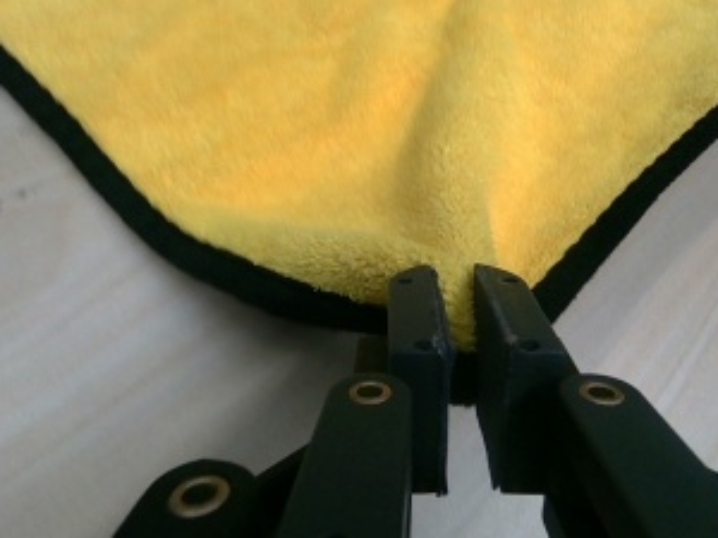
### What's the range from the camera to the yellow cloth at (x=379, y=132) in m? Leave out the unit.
0.184

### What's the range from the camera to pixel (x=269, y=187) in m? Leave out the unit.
0.173

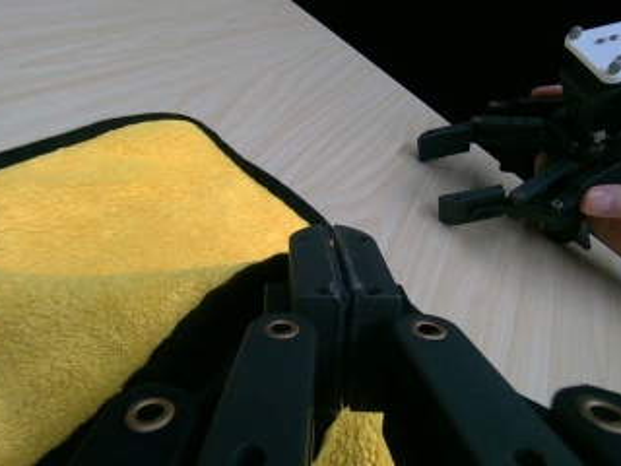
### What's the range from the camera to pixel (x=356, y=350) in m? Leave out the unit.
0.081

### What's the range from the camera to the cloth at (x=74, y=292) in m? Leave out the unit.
0.123

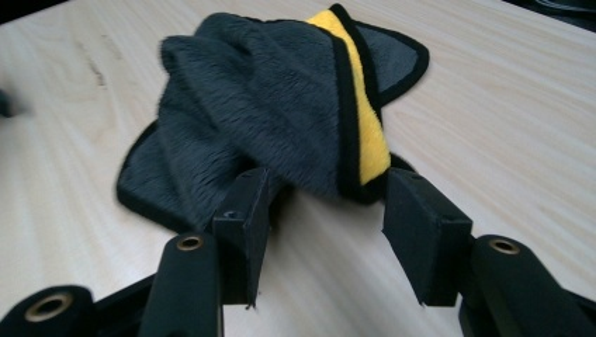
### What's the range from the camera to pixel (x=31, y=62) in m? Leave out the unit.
0.296

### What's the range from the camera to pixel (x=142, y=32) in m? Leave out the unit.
0.308

